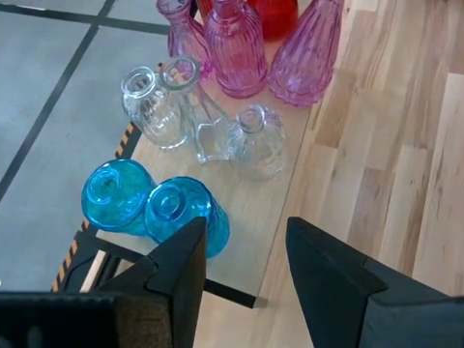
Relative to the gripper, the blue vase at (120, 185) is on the left.
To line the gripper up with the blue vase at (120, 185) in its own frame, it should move 10.1 cm to the left and 4.6 cm down.
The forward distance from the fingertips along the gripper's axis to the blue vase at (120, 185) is 16.1 cm.
